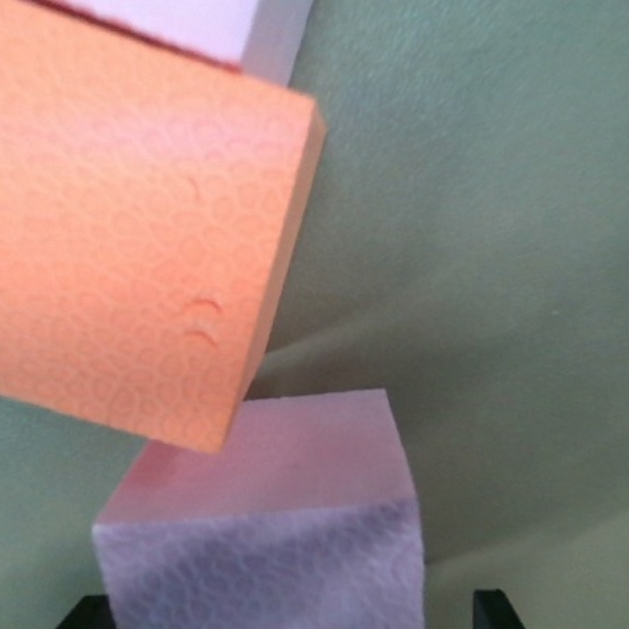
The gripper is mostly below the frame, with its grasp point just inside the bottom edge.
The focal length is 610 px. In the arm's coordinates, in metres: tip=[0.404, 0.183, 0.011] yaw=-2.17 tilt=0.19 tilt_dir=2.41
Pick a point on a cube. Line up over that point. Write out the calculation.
Cube: pixel (272, 587)
Where the gripper would land: (296, 599)
Offset right in the image ≈ 0.000 m
Offset up in the image ≈ 0.037 m
Image right, in the arm's axes = (cos(yaw), sin(yaw)) = (cos(-2.17), sin(-2.17)) = (-0.564, -0.826)
Image up, in the arm's axes = (-sin(yaw), cos(yaw)) = (0.826, -0.564)
Move = offset right × image right + offset up × image up = 0.000 × (-0.564, -0.826) + 0.037 × (0.826, -0.564) = (0.031, -0.021) m
New position = tip + move = (0.404, 0.183) + (0.031, -0.021) = (0.435, 0.162) m
Distance to move = √(0.031² + (-0.021)²) = 0.037 m
Lined up already (within 0.02 m)? 0.037 ≥ 0.02, so no
